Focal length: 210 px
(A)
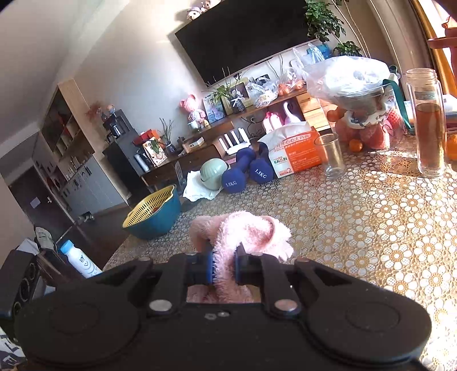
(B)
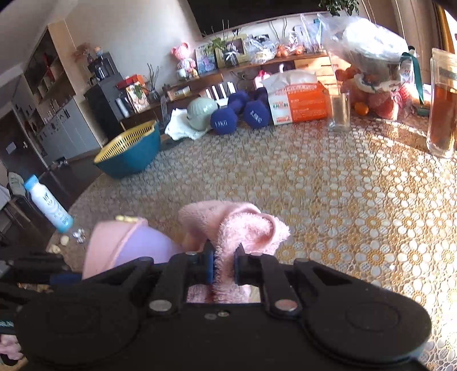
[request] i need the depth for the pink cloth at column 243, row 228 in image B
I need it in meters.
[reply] About 0.14 m
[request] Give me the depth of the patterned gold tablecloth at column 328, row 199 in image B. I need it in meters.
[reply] About 0.24 m
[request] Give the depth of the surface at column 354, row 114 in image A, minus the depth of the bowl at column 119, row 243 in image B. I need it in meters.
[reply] 0.23 m
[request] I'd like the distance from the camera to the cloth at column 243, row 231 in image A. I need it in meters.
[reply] About 0.13 m
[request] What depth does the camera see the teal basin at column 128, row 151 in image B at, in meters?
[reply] About 0.41 m
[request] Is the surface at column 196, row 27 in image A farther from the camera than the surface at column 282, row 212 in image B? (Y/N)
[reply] Y
